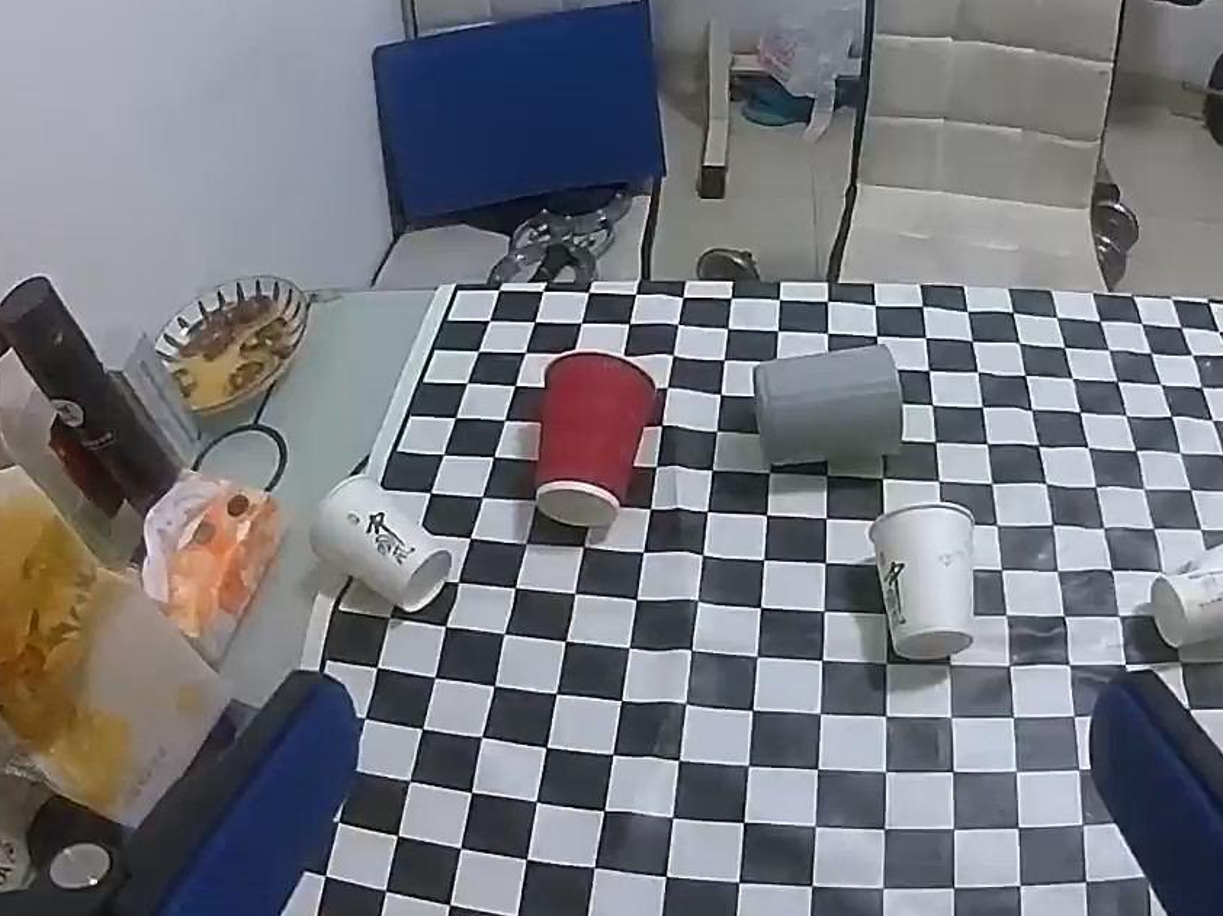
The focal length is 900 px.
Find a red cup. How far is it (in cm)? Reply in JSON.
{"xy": [587, 449], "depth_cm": 66.0}
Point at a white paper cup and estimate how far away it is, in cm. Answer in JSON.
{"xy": [925, 579], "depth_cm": 58.7}
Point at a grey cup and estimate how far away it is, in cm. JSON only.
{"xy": [828, 408], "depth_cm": 67.4}
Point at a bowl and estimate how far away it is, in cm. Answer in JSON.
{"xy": [237, 340], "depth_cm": 82.3}
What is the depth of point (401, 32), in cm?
138.7
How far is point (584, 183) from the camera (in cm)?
147.1
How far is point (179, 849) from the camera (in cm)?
7.7
